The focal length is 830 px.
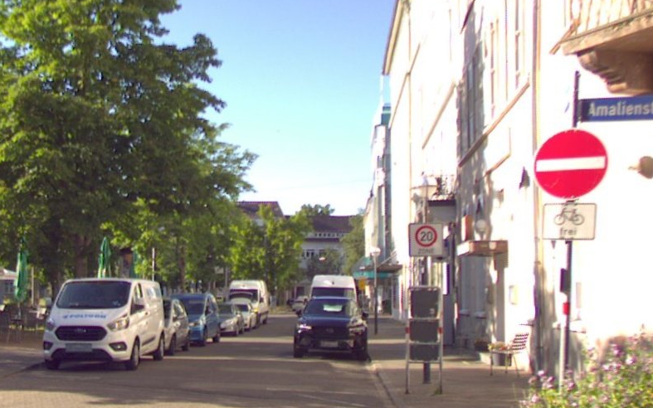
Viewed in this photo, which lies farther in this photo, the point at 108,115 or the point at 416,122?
the point at 416,122

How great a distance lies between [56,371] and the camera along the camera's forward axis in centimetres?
1480

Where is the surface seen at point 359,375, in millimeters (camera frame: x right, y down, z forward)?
(613, 3175, 16143)

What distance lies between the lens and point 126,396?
446 inches

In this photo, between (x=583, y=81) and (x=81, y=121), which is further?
(x=81, y=121)

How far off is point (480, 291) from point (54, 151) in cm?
1232

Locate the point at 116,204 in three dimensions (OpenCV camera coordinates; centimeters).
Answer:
(-694, -5, 2707)

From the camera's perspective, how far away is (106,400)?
1107 centimetres

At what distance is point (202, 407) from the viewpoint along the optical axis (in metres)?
10.6

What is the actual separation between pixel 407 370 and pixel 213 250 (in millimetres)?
33654

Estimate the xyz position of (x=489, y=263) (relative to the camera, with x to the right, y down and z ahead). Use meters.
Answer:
(3.99, 1.51, 22.50)

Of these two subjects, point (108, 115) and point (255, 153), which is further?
point (255, 153)

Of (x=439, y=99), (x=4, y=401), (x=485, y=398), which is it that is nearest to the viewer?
(x=4, y=401)

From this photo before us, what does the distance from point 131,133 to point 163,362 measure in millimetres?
9206

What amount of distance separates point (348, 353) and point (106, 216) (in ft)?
25.3

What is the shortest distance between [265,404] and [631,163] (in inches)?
214

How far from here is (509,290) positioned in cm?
2118

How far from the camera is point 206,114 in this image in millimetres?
27986

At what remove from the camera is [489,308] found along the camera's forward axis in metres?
22.5

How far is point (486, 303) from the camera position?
23930 mm

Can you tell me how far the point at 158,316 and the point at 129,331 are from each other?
3211mm

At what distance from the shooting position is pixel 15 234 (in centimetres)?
2438

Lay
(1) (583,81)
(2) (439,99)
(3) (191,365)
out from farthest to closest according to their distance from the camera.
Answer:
(2) (439,99)
(3) (191,365)
(1) (583,81)
